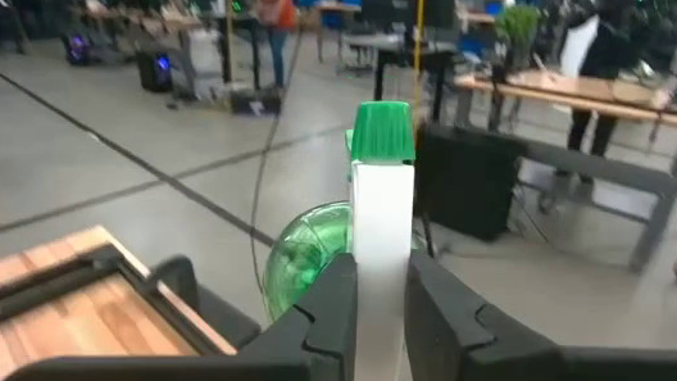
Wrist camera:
Let's figure out how wide the green nozzle cap @ (382, 134) is.
roughly 1.5 centimeters
